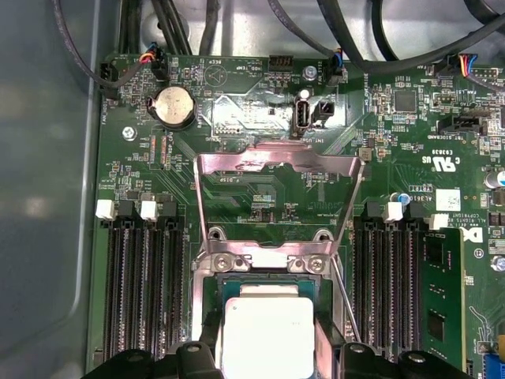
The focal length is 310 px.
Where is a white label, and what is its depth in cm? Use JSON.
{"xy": [447, 199], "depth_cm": 16.5}
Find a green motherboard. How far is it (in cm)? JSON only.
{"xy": [388, 120], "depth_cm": 16.8}
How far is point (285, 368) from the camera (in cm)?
14.2
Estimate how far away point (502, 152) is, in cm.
16.7
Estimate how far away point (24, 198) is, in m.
0.114
